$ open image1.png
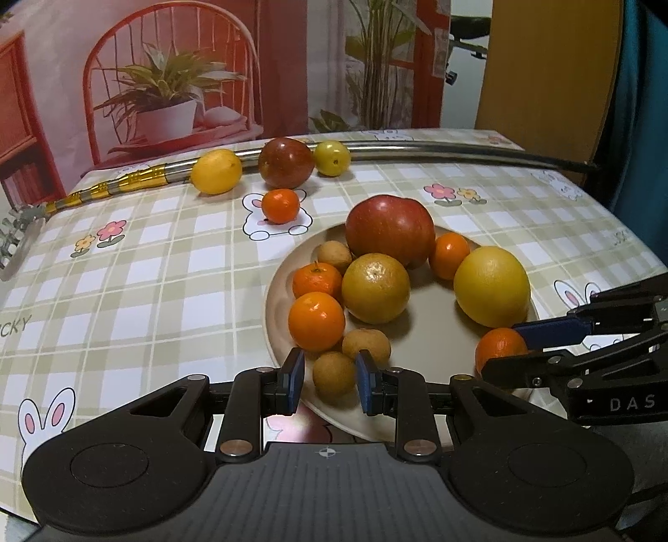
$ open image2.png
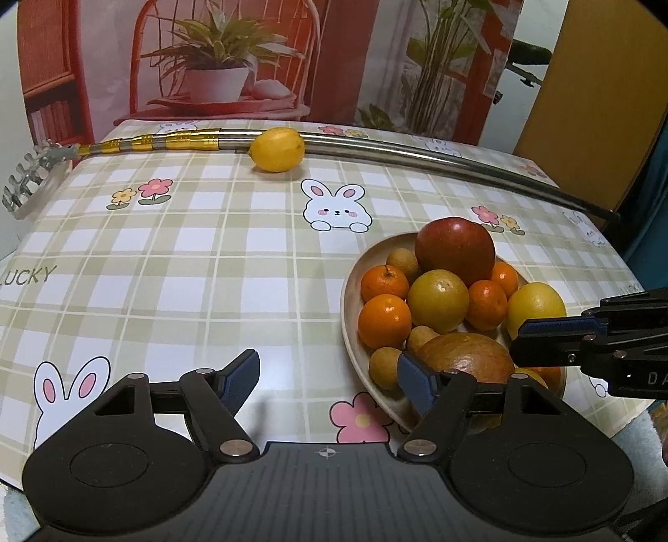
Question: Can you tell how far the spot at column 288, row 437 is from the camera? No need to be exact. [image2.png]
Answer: 0.17 m

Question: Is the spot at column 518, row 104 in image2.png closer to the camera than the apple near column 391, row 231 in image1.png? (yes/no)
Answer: no

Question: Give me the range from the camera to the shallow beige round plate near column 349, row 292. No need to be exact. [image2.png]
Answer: 0.21 m

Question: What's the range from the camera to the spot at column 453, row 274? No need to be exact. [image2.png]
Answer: 0.21 m

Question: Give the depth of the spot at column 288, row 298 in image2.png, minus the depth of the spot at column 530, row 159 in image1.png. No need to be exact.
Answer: -0.22 m

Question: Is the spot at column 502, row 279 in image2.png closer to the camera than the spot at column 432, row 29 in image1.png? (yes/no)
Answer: yes

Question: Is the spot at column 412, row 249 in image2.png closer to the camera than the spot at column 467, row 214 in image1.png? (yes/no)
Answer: yes

